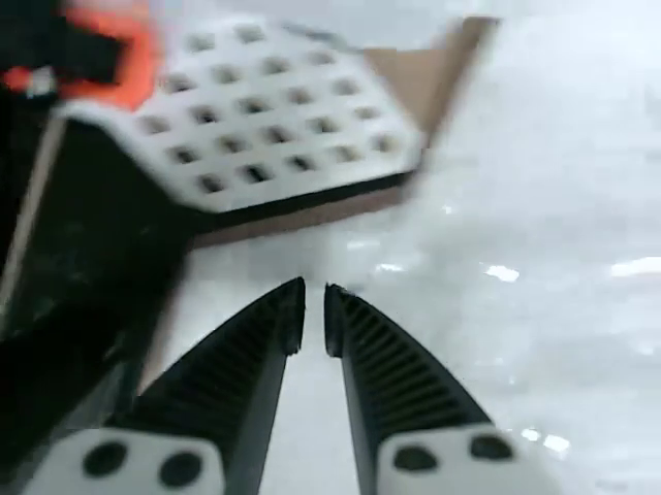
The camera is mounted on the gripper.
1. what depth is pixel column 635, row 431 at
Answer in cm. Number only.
16.2
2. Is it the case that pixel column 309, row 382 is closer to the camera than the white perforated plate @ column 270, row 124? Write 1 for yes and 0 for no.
0
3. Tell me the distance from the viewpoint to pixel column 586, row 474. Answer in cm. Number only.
16.1
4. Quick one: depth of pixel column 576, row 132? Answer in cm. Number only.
14.7
